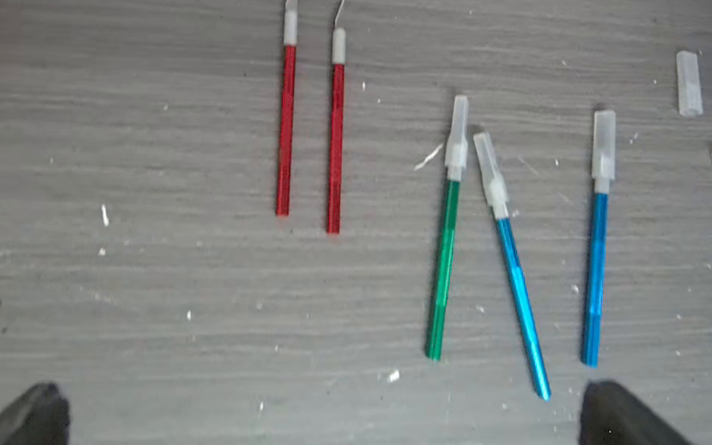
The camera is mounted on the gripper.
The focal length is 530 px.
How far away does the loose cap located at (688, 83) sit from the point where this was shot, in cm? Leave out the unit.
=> 36.3
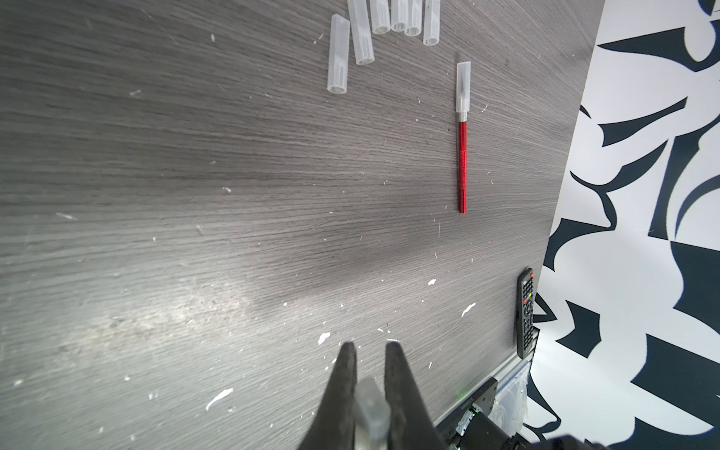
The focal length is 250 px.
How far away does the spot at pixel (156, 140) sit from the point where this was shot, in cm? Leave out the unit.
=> 11.7
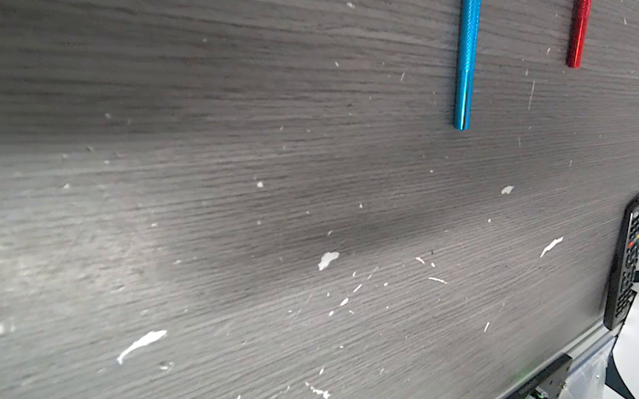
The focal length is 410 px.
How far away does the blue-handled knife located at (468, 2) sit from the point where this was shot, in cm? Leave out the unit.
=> 17.3
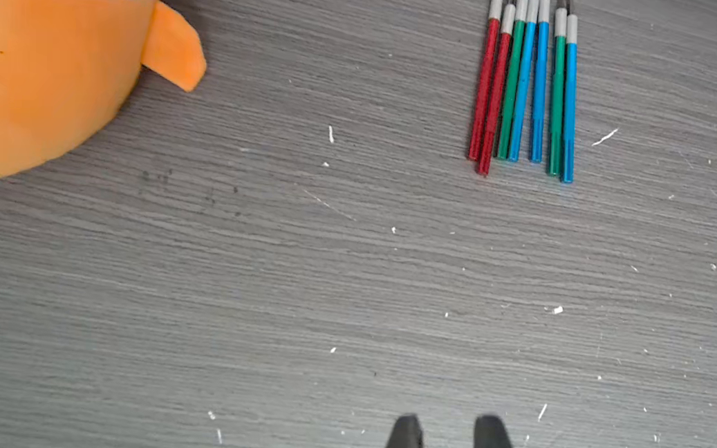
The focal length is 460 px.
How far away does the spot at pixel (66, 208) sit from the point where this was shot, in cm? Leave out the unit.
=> 28.5
